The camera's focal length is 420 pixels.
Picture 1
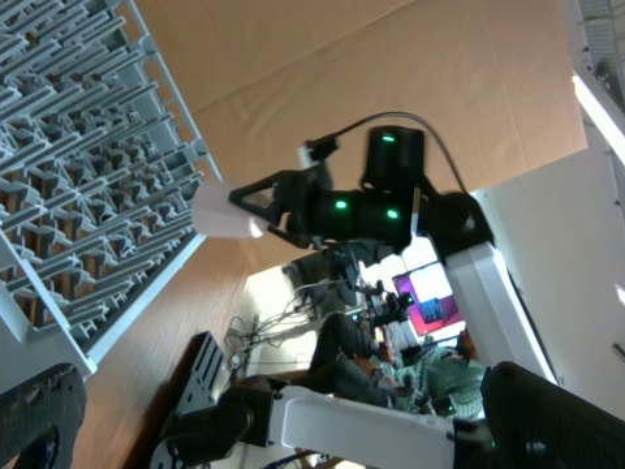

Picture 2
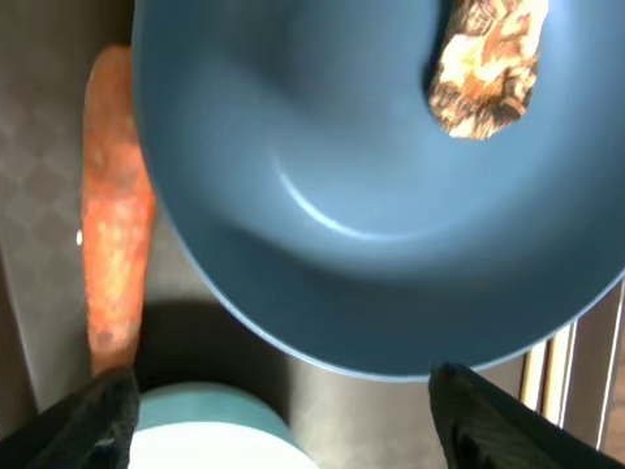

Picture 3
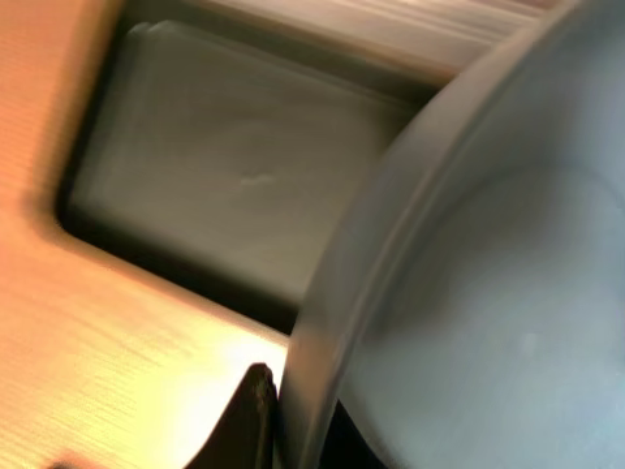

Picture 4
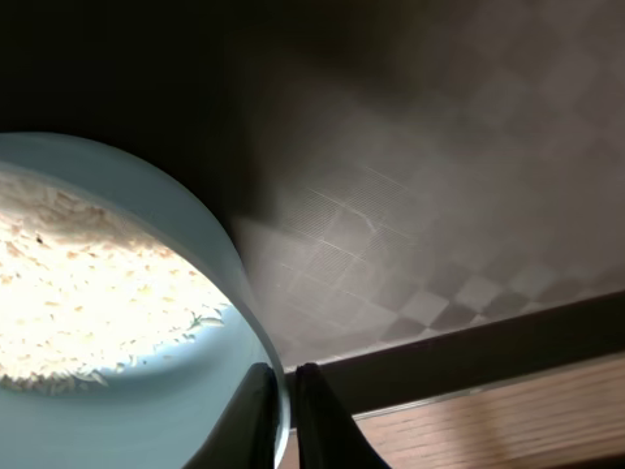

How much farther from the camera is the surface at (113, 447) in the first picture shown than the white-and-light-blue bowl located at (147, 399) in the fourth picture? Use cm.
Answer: 31.8 cm
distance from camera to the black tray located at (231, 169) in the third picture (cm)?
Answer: about 31.4 cm
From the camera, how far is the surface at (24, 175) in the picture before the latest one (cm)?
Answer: about 33.3 cm
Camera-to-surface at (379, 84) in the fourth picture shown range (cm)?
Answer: about 10.4 cm
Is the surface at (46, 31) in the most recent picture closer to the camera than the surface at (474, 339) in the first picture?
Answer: yes
